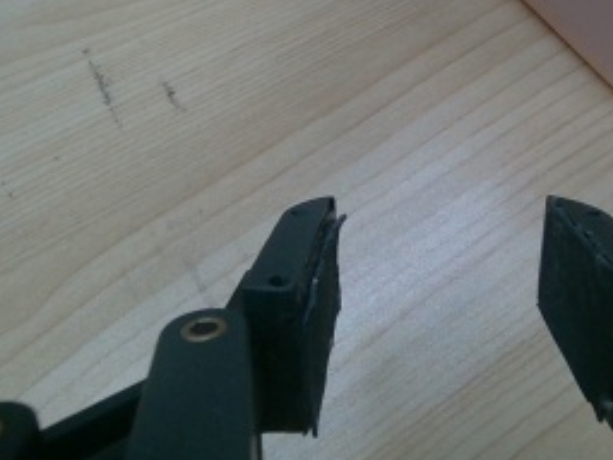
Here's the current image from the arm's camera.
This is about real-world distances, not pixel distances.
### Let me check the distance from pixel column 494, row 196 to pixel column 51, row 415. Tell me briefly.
Looks like 14.8 centimeters.

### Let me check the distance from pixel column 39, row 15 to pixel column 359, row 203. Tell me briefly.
Looks like 15.4 centimeters.

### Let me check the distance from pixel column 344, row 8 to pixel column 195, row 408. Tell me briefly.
Looks like 17.6 centimeters.

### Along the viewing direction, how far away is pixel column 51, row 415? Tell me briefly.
Its depth is about 16.6 centimeters.

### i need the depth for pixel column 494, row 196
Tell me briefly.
Approximately 16.2 centimeters.

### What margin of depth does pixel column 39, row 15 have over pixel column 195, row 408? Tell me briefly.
The gap is 16.3 centimeters.

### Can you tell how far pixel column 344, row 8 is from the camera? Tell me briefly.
Estimated at 19.9 centimeters.

